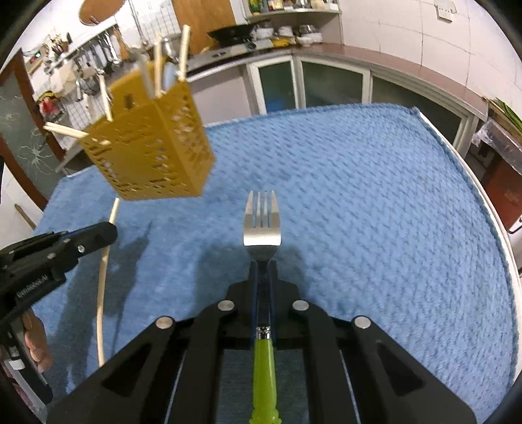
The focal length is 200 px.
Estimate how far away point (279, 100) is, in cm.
115.8
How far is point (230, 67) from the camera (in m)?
0.85
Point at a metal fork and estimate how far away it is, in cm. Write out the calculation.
Pixel: (261, 233)
Edges: (243, 226), (280, 226)
Size in the image = 280 - 243 = 37 px
Actual size ≈ 2.3 cm
Depth = focal length * actual size / size in the image = 200 * 2.3 / 37 = 12.4 cm
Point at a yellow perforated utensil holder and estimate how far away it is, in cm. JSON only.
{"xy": [155, 150], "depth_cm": 18.6}
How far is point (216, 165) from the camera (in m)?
0.27
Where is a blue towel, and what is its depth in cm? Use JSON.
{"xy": [390, 236], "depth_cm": 16.7}
